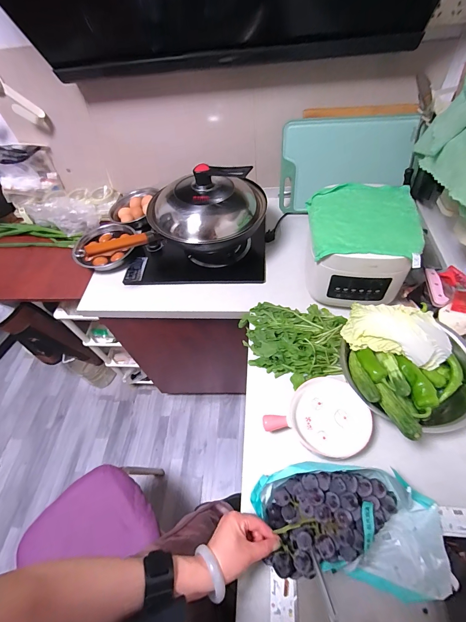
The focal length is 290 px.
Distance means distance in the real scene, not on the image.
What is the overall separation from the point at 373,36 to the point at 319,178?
0.326 m

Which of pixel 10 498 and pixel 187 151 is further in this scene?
pixel 10 498

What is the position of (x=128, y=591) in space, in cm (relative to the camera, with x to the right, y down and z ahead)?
(-12.2, 32.7, 33.8)

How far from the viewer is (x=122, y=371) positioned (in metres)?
1.322

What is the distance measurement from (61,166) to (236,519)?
3.771 ft

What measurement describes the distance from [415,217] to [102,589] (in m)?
0.826

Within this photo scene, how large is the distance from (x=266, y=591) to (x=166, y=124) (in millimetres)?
1164

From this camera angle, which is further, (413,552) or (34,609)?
(413,552)

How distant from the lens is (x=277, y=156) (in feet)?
3.433

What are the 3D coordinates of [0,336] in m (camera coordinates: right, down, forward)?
(-1.275, 0.142, 1.589)

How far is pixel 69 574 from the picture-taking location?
1.059 feet

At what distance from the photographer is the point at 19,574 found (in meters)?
0.307

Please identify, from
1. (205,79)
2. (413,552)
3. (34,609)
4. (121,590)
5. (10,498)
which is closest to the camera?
(34,609)

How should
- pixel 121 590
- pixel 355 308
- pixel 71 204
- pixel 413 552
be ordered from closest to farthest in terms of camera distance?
pixel 121 590, pixel 413 552, pixel 355 308, pixel 71 204

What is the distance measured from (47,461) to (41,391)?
35.6 cm

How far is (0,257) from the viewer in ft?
3.318

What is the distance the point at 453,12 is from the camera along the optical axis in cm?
64.3

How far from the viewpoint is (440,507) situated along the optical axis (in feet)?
1.623

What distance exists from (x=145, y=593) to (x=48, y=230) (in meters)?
1.056

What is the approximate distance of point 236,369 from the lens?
114.1cm

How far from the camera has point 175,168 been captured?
3.558ft

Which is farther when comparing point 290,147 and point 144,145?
point 144,145

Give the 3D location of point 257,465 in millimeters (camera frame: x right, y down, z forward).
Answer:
(48, 304, 568)
